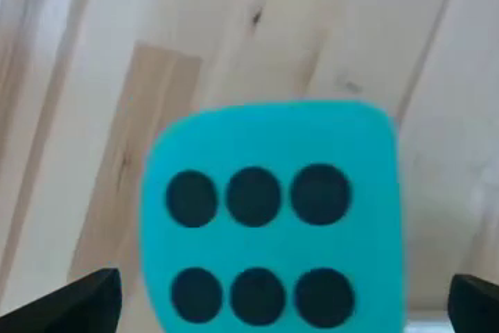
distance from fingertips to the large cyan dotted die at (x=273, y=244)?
around 0.6 inches
